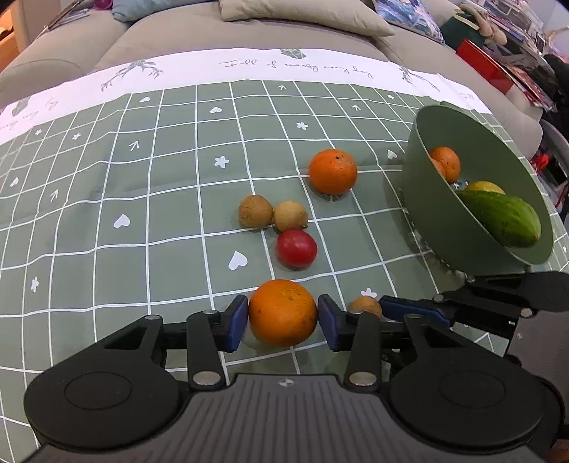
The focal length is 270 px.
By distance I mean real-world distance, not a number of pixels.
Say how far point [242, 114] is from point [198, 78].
12.4 centimeters
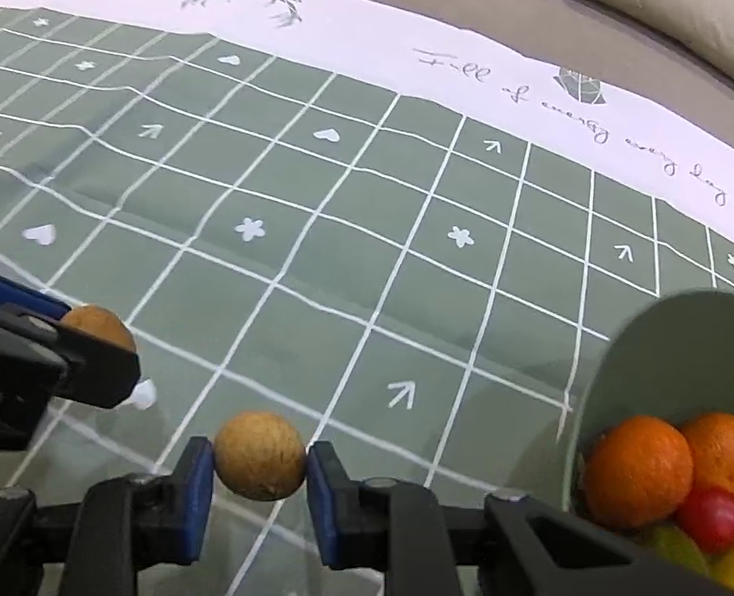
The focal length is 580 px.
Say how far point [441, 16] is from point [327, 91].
19.8 centimeters
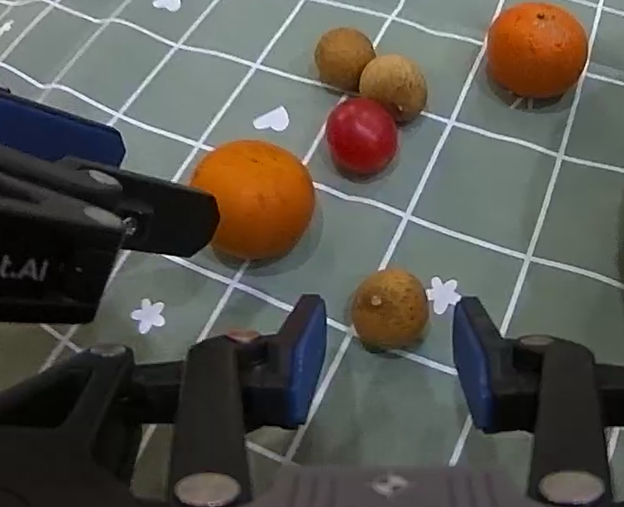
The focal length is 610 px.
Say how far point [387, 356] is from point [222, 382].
12.3 centimeters
